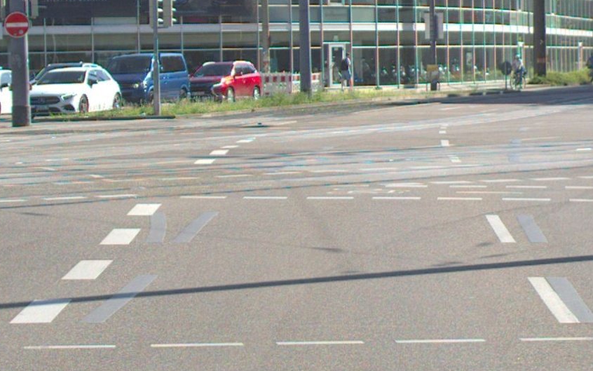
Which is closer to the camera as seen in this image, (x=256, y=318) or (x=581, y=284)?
(x=256, y=318)

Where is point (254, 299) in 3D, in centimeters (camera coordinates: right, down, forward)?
(-28, 75, 1610)

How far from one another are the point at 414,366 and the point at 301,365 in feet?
1.95

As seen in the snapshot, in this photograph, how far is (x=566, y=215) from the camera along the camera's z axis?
76.6 feet

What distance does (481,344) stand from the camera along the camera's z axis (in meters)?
13.6

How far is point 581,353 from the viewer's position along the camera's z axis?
43.0 feet

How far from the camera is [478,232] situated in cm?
2163

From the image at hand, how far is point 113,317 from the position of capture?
49.7ft

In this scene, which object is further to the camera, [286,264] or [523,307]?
[286,264]

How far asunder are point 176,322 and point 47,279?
10.3 feet

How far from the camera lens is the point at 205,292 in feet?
54.7

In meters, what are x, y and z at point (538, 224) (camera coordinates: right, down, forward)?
(2.26, 0.36, 22.39)

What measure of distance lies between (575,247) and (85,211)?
5.74 m

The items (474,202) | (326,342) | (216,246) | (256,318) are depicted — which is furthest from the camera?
(474,202)

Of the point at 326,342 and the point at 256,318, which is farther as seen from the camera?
the point at 256,318

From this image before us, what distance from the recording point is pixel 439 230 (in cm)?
2185

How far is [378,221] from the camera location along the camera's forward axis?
22.6 metres

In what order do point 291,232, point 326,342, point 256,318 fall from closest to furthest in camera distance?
point 326,342, point 256,318, point 291,232

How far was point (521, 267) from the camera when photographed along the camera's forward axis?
1842cm

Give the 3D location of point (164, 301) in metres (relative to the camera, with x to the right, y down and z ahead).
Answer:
(-0.88, 0.77, 16.00)

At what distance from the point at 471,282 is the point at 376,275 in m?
0.76

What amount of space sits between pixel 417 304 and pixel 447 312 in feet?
2.00

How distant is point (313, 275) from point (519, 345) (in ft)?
14.2
